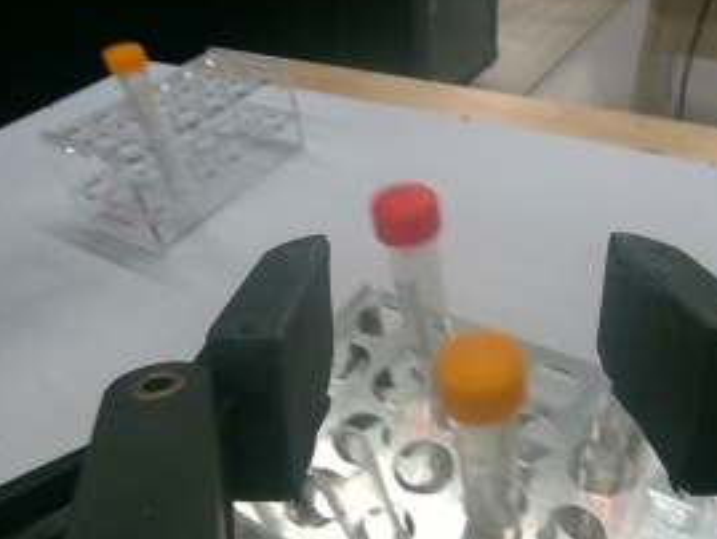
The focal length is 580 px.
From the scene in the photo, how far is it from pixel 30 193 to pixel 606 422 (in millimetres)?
472

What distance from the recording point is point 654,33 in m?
1.40

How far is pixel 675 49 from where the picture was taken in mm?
1380

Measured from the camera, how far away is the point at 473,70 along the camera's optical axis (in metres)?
2.03

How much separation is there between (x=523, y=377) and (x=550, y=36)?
2.75 m

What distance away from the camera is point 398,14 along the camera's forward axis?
5.130 feet

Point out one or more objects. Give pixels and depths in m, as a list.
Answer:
- orange-capped tube (481, 428): 0.130 m

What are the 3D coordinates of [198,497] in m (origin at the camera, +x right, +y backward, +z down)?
(-0.015, -0.056, 0.021)

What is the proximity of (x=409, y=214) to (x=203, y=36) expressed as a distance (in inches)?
57.96

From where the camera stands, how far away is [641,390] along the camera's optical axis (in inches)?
3.46

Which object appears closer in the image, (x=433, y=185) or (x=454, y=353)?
(x=454, y=353)

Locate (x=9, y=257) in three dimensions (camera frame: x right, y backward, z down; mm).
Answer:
(-235, -423, -8)

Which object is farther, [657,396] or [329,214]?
[329,214]

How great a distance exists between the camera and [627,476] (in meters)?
0.16

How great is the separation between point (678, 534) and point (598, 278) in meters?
0.20

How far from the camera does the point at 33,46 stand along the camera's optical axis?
1131 mm

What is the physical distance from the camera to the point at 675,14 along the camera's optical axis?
1336 millimetres

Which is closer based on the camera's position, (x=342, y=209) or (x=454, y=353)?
(x=454, y=353)
